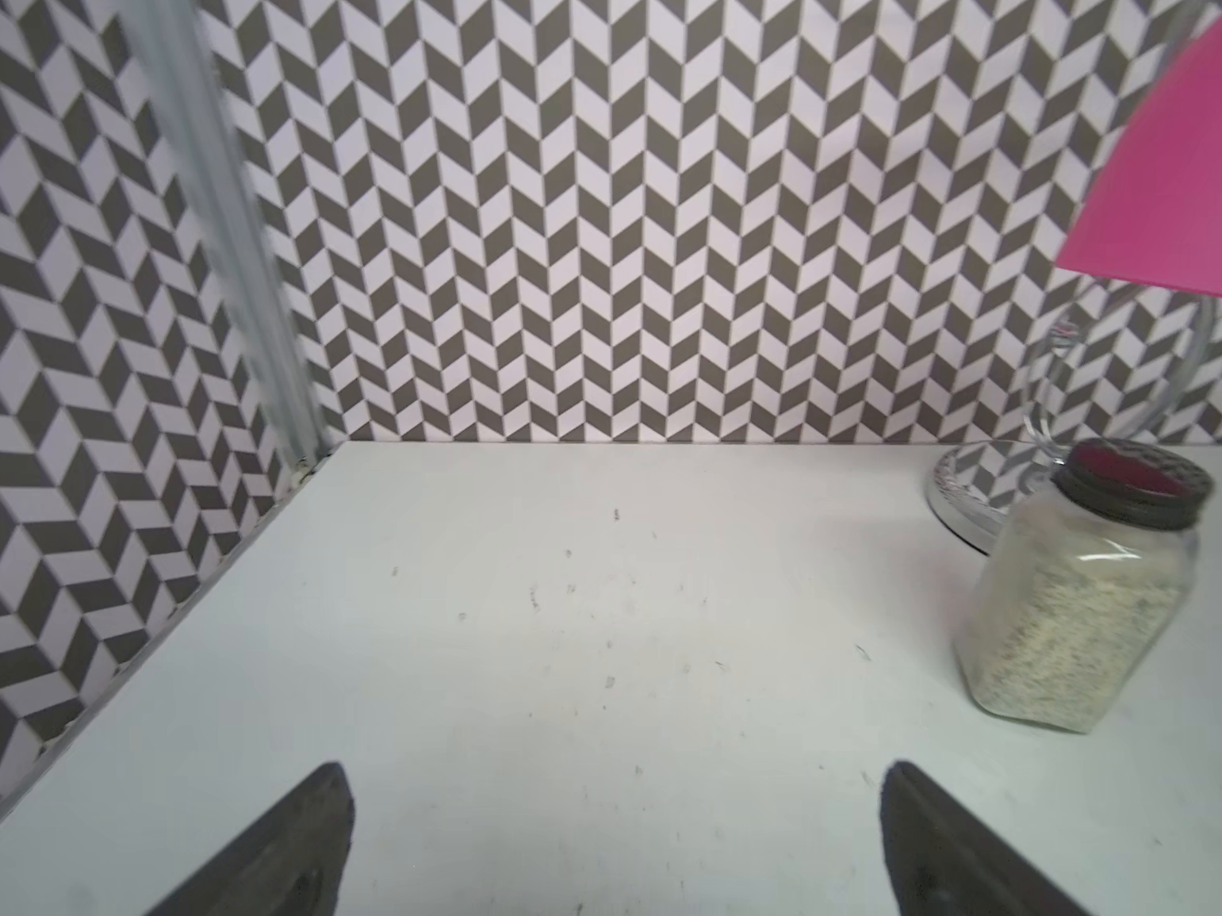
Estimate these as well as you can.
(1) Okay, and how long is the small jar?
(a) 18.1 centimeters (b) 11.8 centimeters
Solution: (b) 11.8 centimeters
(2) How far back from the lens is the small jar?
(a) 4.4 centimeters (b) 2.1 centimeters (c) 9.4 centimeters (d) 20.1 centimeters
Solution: (d) 20.1 centimeters
